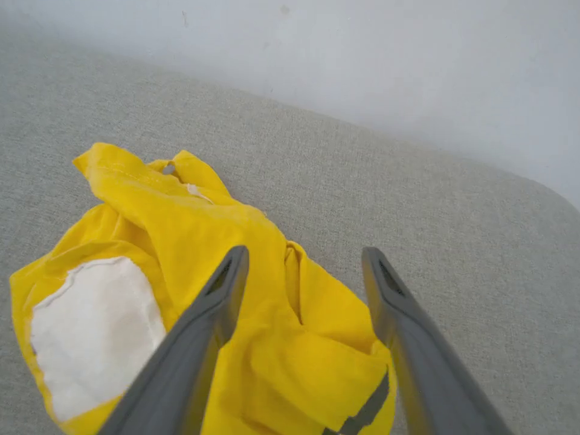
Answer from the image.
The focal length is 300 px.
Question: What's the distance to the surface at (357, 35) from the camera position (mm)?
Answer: ~343 millimetres

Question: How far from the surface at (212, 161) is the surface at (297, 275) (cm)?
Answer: ~13.1 centimetres

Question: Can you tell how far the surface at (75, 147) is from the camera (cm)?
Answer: ~23.3 centimetres

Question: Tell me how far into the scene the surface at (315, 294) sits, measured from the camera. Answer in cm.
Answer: ~16.9 centimetres

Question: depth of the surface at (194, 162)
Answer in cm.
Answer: ~22.2 centimetres

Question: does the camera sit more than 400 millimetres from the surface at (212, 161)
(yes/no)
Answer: No

